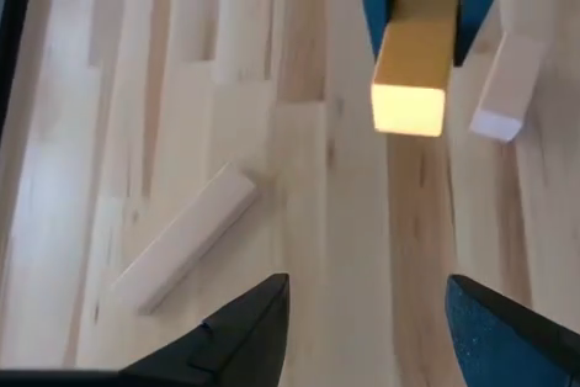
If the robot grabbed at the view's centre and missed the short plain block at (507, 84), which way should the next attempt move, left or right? right
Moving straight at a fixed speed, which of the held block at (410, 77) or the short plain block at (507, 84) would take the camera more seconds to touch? the short plain block
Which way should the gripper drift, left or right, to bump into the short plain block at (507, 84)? right
